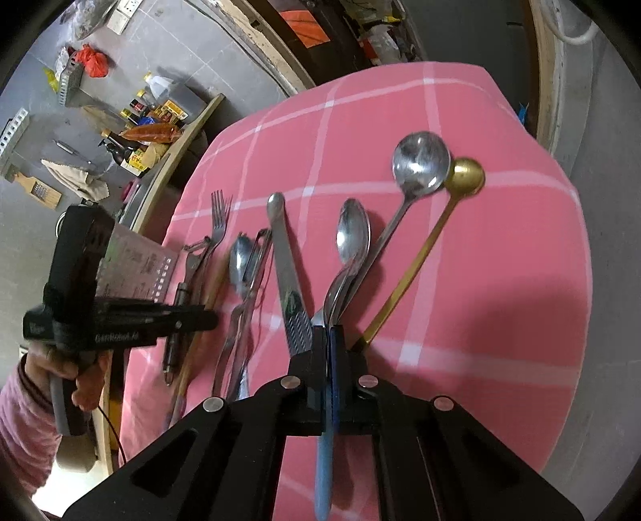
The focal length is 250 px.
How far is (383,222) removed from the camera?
0.143 meters

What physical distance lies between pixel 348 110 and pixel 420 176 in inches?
4.30

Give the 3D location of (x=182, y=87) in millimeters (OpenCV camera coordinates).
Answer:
(-422, -550, 499)

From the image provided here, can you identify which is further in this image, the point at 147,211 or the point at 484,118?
the point at 147,211

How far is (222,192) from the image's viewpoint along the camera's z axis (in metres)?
0.272

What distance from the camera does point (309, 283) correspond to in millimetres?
159

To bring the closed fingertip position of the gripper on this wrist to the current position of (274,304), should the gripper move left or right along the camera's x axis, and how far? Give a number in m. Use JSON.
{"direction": "left", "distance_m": 0.034}

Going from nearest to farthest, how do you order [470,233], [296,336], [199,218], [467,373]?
[467,373]
[470,233]
[296,336]
[199,218]

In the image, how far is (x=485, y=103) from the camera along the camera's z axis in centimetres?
11.9

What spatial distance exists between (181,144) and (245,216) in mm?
537

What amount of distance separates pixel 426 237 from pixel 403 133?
8.6 centimetres

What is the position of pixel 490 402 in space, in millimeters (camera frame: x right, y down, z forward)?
(72, 56, 76)

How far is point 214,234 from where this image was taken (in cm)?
25.4

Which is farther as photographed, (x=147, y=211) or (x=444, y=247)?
(x=147, y=211)

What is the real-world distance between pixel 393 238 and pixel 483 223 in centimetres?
5.2

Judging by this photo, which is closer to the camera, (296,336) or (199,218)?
(296,336)

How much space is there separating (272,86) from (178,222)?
0.512 metres

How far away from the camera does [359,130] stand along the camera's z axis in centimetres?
17.5

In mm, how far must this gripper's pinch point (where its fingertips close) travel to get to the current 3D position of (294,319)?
26

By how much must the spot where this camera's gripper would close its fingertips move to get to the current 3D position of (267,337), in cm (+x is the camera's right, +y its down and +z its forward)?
(-3.9, 0.9, 3.3)

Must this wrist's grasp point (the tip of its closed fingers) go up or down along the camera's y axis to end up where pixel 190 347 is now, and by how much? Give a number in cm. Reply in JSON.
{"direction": "down", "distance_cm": 3.9}

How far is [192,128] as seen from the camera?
55.0 centimetres

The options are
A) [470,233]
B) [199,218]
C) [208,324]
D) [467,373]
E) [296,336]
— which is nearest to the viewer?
[467,373]

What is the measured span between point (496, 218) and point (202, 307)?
0.217m

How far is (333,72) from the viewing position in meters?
1.058

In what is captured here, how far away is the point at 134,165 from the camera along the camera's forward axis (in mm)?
641

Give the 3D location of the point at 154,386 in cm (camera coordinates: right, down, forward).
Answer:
(-20.1, 13.9, 22.1)
